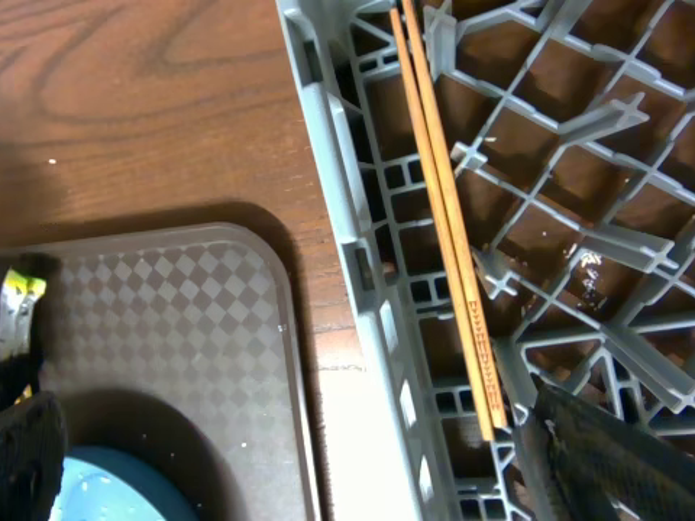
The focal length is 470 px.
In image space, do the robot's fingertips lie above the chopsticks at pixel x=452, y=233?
No.

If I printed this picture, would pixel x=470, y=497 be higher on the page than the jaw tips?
No.

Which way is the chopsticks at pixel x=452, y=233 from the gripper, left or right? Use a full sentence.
The lateral correction needed for the chopsticks at pixel x=452, y=233 is to the right.

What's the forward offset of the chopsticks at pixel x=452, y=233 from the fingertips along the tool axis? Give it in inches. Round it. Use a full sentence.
The forward distance from the fingertips along the approach axis to the chopsticks at pixel x=452, y=233 is 6in.

